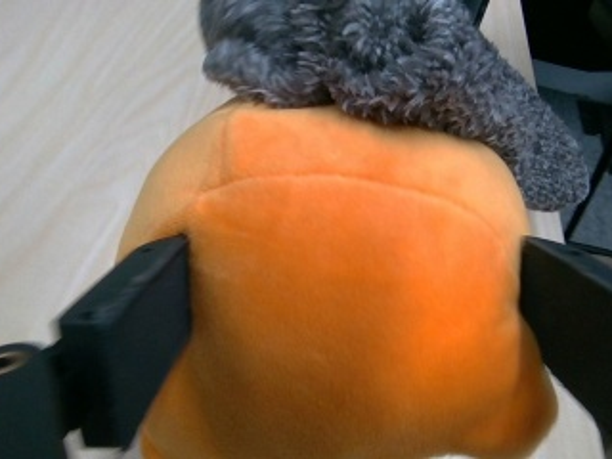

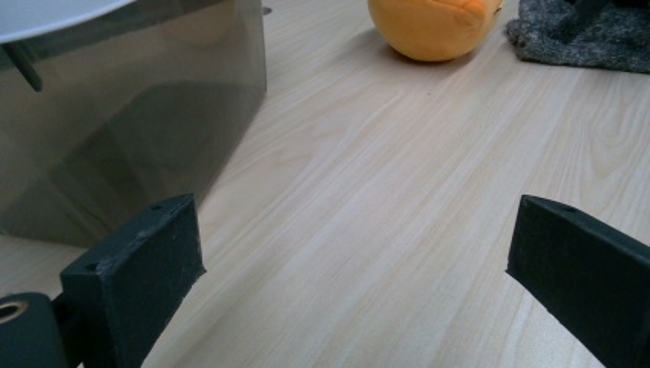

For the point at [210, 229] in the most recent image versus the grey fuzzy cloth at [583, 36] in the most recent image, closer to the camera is the point at [210, 229] in the most recent image.
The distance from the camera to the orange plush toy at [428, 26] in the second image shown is 29.2 cm.
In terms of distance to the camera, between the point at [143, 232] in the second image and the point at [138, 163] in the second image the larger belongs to the point at [138, 163] in the second image.
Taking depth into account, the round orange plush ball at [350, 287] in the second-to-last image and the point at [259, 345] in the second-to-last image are 2.2 cm apart.
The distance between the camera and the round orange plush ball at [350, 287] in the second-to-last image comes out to 8.1 cm.
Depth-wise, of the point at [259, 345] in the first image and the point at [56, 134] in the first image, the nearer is the point at [259, 345] in the first image.
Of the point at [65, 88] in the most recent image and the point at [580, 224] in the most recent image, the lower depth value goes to the point at [580, 224] in the most recent image.
